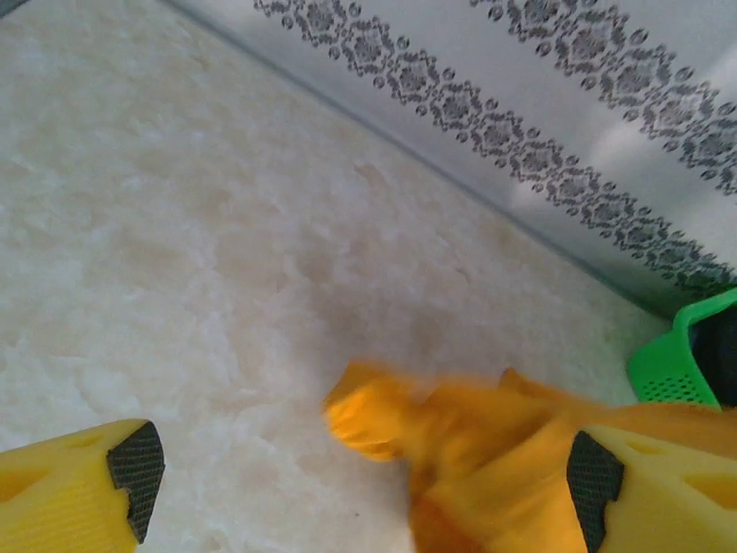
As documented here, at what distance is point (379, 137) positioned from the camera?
55.0 cm

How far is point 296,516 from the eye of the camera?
0.34 metres

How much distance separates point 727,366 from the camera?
0.55 meters

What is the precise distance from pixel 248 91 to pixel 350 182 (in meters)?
0.15

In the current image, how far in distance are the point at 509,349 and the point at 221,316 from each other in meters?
0.31

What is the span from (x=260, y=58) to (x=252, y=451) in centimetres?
43.1

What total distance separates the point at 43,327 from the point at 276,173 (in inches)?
9.68

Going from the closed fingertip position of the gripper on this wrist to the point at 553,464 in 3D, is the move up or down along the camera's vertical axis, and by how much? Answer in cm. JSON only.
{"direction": "down", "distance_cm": 6.6}

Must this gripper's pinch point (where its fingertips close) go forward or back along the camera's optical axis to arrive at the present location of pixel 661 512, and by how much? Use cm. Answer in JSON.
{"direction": "back", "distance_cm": 2.7}

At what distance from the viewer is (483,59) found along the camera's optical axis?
468 millimetres

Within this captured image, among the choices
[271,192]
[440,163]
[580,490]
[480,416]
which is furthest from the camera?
[440,163]

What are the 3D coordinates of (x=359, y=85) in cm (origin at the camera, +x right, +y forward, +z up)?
(-0.1, 53.2, 22.9)

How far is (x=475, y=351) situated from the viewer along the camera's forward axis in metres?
0.48

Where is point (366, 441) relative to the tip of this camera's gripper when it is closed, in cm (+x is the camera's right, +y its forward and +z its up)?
(0.3, 22.5, -7.9)

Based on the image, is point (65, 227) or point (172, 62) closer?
point (65, 227)

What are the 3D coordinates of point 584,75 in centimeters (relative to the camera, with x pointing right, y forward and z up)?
(22.5, 45.2, 20.6)

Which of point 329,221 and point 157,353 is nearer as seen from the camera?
point 157,353

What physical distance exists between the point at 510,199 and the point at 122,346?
483mm

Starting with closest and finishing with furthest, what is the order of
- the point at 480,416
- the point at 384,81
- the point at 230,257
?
the point at 480,416 → the point at 230,257 → the point at 384,81

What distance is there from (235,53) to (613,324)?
0.58 meters

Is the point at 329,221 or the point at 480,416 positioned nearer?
the point at 480,416

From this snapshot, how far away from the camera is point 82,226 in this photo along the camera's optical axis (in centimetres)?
35.8

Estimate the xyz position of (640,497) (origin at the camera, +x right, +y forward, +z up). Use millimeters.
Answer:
(45, 71, -35)

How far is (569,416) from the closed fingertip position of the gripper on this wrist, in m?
0.21

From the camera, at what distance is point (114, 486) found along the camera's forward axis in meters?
0.08

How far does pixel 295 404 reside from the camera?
14.72 inches

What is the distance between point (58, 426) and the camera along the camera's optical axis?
300 millimetres
